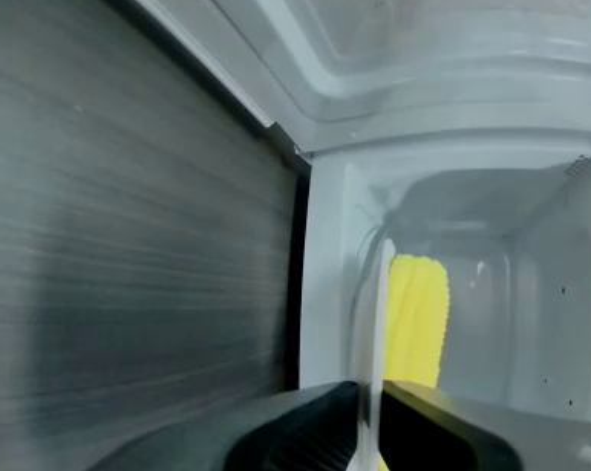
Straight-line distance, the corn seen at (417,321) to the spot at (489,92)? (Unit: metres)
0.133 metres.
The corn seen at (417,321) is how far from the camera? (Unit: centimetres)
11.4 centimetres.
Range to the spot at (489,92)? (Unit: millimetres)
82 millimetres.
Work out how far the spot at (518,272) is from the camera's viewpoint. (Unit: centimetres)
22.8 centimetres.
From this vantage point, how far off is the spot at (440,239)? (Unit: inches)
12.5 inches.
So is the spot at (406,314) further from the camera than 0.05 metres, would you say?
Yes.
